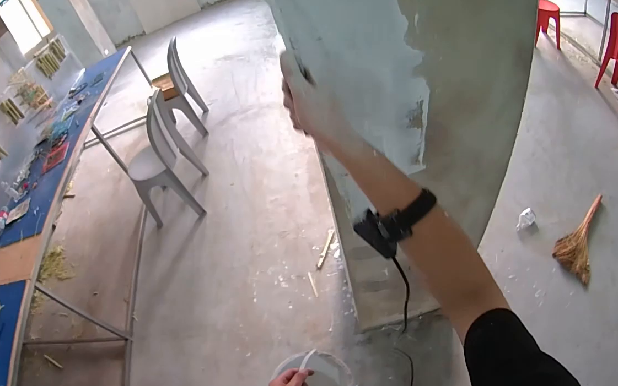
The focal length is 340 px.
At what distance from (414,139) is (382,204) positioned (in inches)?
12.50

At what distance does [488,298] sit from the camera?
33.0 cm

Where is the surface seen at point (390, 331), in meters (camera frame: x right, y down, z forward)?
(0.407, 0.660, 1.504)

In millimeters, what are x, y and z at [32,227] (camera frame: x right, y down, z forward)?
(-1392, 173, 1289)

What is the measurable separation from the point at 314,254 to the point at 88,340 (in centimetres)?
161.5

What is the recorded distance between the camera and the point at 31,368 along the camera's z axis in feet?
5.20

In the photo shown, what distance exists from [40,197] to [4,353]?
36.91 inches

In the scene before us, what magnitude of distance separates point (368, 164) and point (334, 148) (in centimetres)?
4.4

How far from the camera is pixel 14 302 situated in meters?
0.99

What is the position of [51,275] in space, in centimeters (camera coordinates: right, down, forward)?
(-209.1, 68.7, 213.1)

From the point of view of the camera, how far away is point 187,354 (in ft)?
5.28

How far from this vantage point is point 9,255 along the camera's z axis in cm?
118.5

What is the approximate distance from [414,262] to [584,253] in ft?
6.03

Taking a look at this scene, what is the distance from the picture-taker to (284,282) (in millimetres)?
1794

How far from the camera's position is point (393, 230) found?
39.0 centimetres

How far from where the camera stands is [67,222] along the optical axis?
8.201 feet

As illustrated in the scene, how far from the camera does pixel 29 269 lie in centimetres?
108.7
